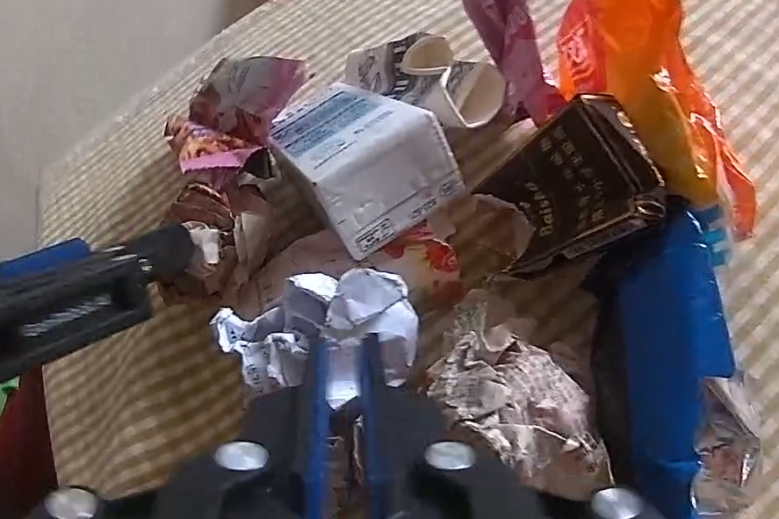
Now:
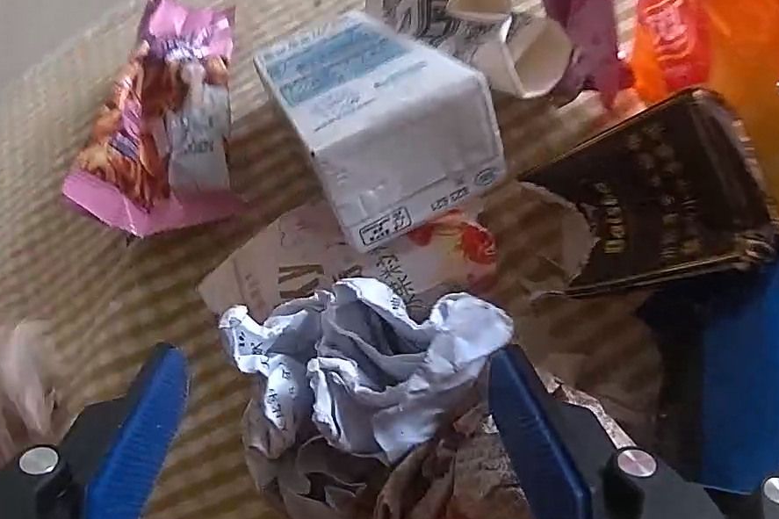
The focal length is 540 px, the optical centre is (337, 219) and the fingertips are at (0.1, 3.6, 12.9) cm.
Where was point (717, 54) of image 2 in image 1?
[611, 66]
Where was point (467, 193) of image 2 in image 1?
[435, 204]
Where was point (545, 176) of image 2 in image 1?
[491, 186]
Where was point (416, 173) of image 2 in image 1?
[393, 192]
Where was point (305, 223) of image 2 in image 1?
[316, 245]
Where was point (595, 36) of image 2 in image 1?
[524, 70]
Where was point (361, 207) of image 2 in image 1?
[355, 222]
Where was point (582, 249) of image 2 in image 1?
[525, 239]
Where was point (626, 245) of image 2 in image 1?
[554, 228]
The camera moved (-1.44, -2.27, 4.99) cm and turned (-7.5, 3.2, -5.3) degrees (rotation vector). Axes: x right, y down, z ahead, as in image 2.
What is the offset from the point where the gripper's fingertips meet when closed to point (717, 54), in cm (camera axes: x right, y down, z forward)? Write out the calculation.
Match in image 1: (611, 66)
Lens distortion: too large to triangulate
Depth ≈ 12.5 cm
Right of the camera ≈ 11.2 cm
Down from the camera ≈ -4.9 cm
From the fingertips = (right, down, depth) - fingertips = (11.2, -4.9, 12.5) - (0.1, 3.6, 12.9) = (11.1, -8.5, -0.4) cm
If I closed now, would that point be between the fingertips? no
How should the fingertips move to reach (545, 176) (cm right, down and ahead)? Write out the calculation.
Match in image 1: (491, 186)
Lens distortion: too large to triangulate
Depth ≈ 16.3 cm
Right of the camera ≈ 6.6 cm
Down from the camera ≈ -1.4 cm
From the fingertips = (right, down, depth) - fingertips = (6.6, -1.4, 16.3) - (0.1, 3.6, 12.9) = (6.5, -5.0, 3.4) cm
If I closed now, would that point be between the fingertips? no
